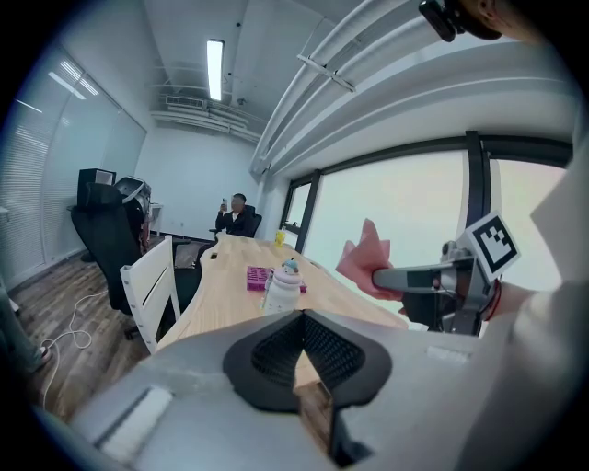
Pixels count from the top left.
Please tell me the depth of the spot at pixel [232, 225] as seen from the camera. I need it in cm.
Looks like 183.5 cm.

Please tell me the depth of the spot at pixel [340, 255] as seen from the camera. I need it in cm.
Looks like 133.0 cm.

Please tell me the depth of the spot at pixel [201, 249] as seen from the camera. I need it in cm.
Looks like 144.4 cm.

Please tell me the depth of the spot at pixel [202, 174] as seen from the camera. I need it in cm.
Looks like 275.0 cm.

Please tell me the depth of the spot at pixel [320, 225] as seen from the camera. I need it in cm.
Looks like 167.4 cm.

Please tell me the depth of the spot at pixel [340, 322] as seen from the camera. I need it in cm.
Looks like 8.2 cm.

